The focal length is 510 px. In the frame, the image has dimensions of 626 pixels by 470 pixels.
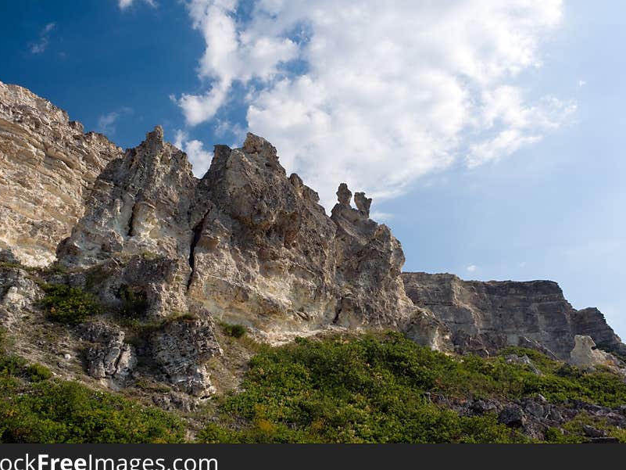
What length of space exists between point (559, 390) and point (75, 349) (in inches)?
1061

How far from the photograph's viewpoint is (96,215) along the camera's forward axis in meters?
28.6

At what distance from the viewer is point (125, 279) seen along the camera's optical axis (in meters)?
23.9

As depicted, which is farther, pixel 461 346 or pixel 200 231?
pixel 461 346

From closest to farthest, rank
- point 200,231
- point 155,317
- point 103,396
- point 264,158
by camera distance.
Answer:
point 103,396 → point 155,317 → point 200,231 → point 264,158

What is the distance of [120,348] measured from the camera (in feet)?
65.6

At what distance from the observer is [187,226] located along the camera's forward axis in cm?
3249

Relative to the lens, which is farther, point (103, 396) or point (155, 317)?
point (155, 317)

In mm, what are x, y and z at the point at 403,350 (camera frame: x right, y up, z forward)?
(5525, -7052, 30989)

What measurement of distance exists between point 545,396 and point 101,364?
2398cm

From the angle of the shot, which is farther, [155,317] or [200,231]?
[200,231]

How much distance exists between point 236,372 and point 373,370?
7919 mm

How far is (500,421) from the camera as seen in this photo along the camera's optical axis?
22266 mm

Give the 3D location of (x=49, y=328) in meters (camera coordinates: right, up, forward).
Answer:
(-10.29, -3.67, 19.89)

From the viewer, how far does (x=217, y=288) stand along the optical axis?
29915 millimetres

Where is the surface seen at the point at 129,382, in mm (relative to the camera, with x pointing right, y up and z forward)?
(-6837, -5473, 18927)

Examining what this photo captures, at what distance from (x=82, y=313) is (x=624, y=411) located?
27.4 metres

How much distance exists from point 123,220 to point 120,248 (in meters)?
2.56

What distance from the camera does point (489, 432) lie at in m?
20.3

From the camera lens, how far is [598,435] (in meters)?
22.8

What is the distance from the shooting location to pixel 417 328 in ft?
131

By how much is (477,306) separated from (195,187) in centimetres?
5551

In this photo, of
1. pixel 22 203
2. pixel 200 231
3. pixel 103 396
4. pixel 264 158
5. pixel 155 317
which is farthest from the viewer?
pixel 264 158
